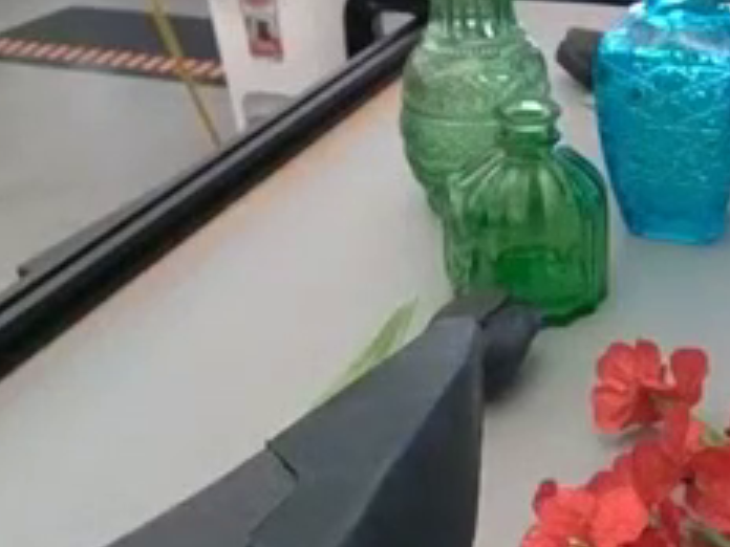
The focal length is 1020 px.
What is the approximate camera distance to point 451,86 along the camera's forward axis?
444mm

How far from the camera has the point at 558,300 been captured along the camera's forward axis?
402 mm

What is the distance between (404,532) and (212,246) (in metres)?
0.416

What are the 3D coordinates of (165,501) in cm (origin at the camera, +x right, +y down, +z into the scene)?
(-6.1, 7.1, 34.4)

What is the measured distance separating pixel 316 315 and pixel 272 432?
71 mm

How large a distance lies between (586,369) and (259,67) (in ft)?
6.479

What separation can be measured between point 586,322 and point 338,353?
9.8 cm

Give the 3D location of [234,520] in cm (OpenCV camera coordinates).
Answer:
(-0.8, 1.6, 6.8)

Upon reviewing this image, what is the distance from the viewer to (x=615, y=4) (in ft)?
2.565

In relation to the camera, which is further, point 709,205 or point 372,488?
point 709,205

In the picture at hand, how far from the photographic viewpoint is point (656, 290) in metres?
0.412

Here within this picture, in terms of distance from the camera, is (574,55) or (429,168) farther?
(574,55)

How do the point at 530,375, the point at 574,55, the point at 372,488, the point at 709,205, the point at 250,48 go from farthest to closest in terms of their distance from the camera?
the point at 250,48 > the point at 574,55 > the point at 709,205 > the point at 530,375 > the point at 372,488

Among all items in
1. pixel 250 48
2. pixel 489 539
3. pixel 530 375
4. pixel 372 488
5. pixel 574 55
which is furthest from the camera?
pixel 250 48

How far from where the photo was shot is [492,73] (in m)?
0.444

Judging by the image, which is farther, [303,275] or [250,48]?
[250,48]

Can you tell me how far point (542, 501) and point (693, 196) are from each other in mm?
201

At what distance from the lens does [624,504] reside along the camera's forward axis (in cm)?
26.7

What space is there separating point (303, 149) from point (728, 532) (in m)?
0.362

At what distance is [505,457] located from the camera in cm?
34.0

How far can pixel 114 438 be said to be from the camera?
37.4 centimetres

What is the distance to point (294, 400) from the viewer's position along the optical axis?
380 mm

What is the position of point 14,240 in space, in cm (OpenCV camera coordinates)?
(-76.9, -8.0, 247.1)
